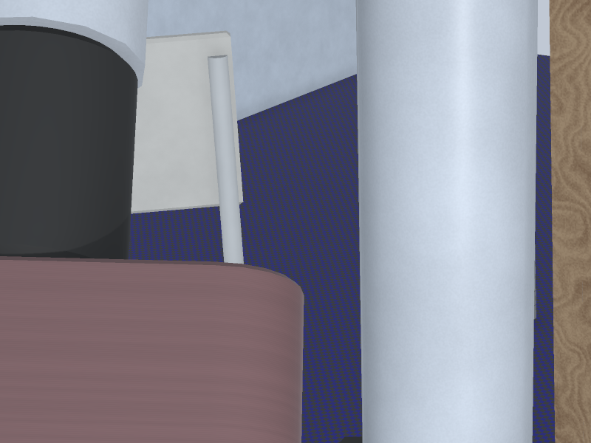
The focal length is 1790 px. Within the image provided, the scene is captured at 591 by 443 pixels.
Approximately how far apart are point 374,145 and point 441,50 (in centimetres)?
4.2

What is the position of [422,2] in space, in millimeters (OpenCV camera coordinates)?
(41, -70, 570)

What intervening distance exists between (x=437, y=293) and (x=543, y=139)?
4119 mm

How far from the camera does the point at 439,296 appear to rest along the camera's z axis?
59.6 cm

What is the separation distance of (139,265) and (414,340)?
19.0 centimetres

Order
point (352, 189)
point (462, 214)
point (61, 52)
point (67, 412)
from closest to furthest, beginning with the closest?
point (67, 412)
point (61, 52)
point (462, 214)
point (352, 189)

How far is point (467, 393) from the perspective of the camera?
606mm

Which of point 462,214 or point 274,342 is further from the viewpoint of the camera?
point 462,214

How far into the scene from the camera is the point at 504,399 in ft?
2.01

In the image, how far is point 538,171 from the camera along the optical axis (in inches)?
174.41

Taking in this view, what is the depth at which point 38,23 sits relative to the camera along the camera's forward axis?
455mm

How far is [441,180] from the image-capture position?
585 millimetres

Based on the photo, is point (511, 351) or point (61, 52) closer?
point (61, 52)

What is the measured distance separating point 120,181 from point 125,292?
1.57 inches

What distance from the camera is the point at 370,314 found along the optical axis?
616mm

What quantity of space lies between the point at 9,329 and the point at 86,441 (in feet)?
0.11

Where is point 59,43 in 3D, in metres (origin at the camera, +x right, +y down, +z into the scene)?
(-0.060, -0.045, 0.454)

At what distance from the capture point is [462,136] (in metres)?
0.58

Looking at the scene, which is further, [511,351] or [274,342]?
[511,351]

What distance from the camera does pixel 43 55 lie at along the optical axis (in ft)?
1.48

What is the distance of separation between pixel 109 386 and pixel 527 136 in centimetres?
22.3

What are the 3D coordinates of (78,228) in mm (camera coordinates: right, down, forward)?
(-53, 2, 441)

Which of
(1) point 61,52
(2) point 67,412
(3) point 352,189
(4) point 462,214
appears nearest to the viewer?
(2) point 67,412
